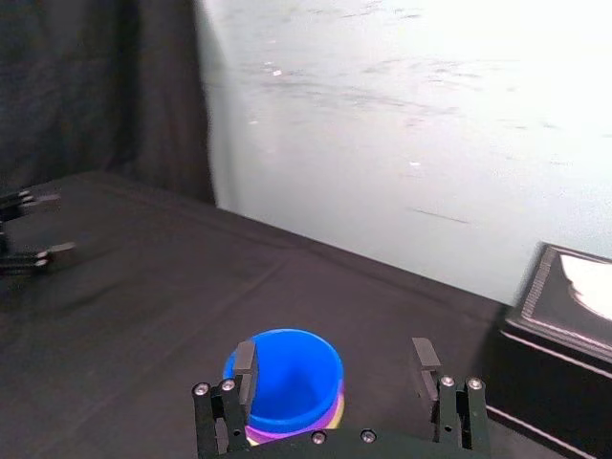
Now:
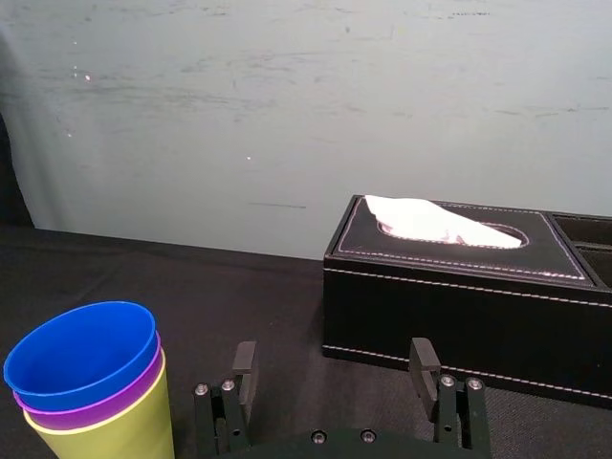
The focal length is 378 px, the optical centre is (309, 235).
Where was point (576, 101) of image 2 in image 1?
out of view
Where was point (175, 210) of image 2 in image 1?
[333, 202]
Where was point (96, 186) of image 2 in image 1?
[267, 170]
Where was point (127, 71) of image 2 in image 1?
[313, 68]
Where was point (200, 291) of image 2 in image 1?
[357, 304]
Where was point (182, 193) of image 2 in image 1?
[342, 188]
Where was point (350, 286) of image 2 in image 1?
[531, 359]
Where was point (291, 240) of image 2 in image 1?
[443, 252]
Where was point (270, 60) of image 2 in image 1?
[459, 65]
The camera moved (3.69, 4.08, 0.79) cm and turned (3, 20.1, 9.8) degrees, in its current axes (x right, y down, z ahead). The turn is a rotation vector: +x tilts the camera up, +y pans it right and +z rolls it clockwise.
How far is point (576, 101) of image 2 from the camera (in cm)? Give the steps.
Match in image 1: out of view, so can't triangulate
Depth ≈ 51.9 cm
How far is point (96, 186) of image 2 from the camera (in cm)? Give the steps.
Match in image 1: (267, 170)
Lens distortion: small
Without the rotation = (267, 170) rotated by (-3, -20.1, -9.8) degrees = (112, 205)
Shift in y = 205 − 186 = 19 px
Pixels from centre = 205 − 235 = -30 px
Depth = (focal length × move down − pixels from centre × move ahead) / shift = (378 × 4.08 − (-30) × 0.79) / 19 = (1542.24 − (-23.7)) / 19 = 1565.94 / 19 = 82.4 cm
